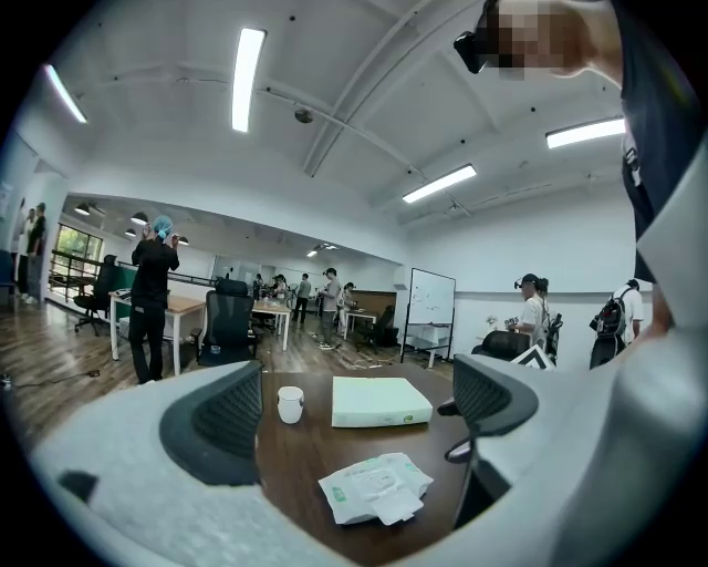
In this image, the depth of the point at 243,259 is roughly 4.34 m.
The point at 204,297 sits 2.01 m from the camera.
The distance between the lens and the point at 445,288 is 3.05 m.
Ranking the point at 397,350 and the point at 341,369 by depth, the farther comes out as the point at 397,350.
